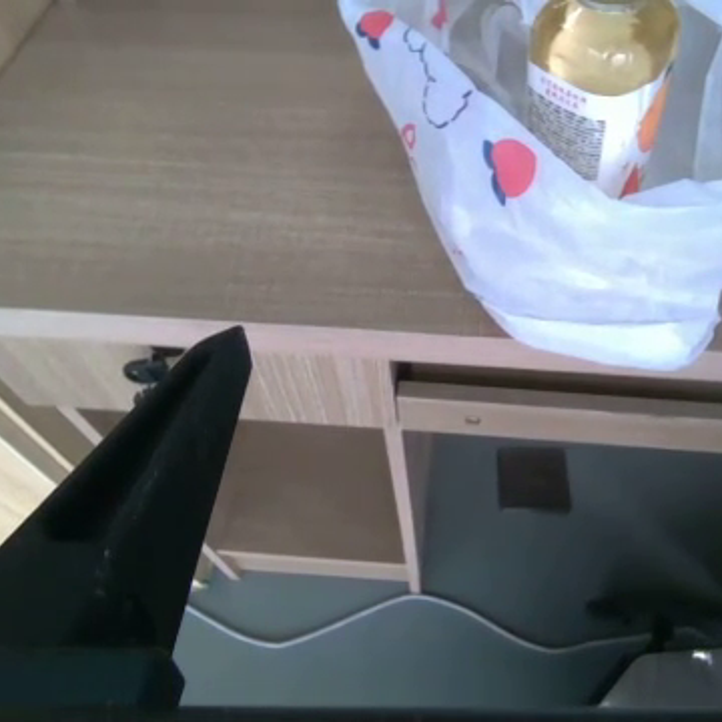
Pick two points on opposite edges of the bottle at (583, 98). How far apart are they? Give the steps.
Real span ≈ 6.4 cm
Opposite edges: (530, 98), (664, 98)
Span in pixels = 664 − 530 = 134 px
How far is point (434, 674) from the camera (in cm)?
91.9
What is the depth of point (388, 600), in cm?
97.4
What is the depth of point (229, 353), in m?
0.120
